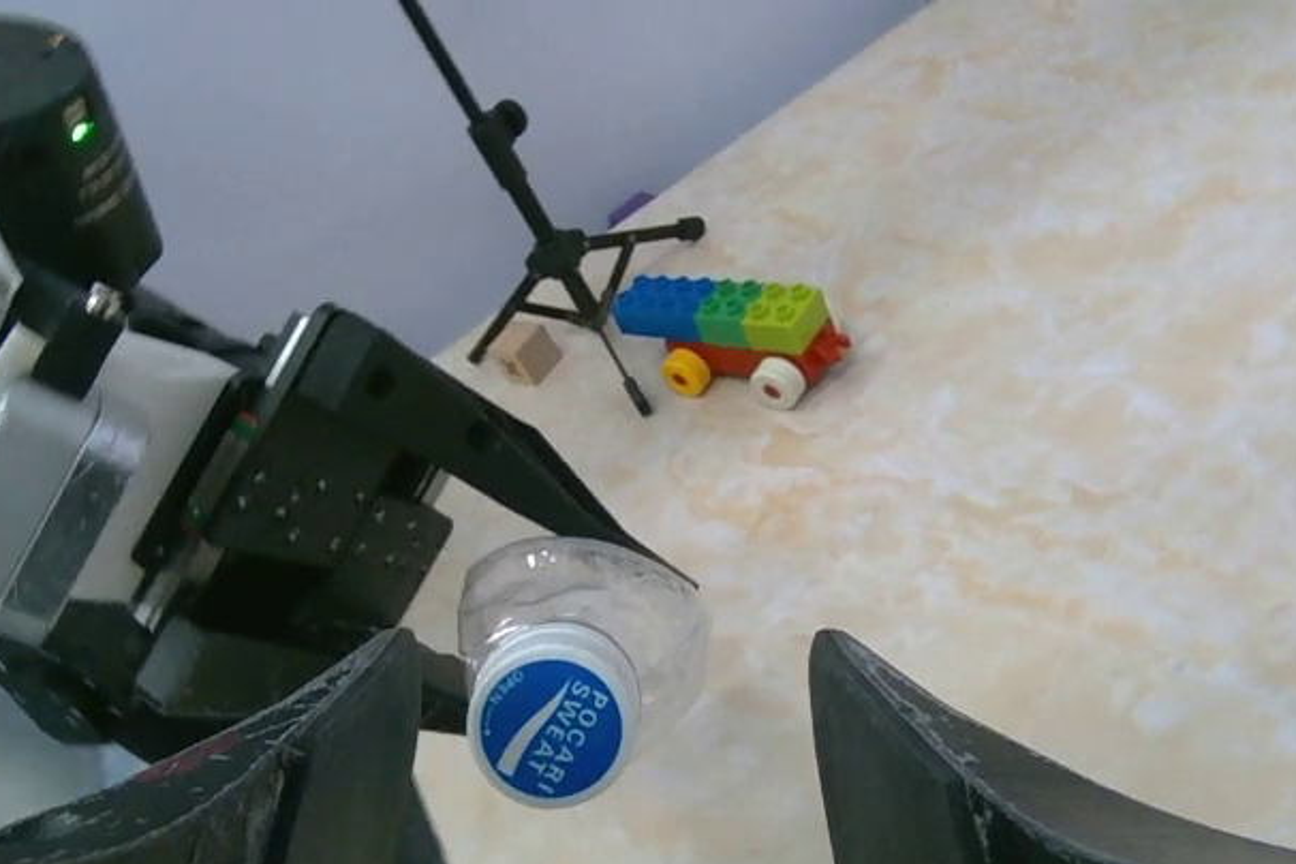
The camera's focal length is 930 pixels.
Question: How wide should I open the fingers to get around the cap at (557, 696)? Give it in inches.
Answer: 1.1

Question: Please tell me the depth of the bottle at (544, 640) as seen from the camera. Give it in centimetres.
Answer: 16.2

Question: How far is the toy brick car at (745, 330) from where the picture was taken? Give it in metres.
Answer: 0.485

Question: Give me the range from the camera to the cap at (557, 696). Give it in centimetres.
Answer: 15.9

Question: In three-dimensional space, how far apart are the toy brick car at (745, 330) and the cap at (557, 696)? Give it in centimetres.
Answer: 35.8

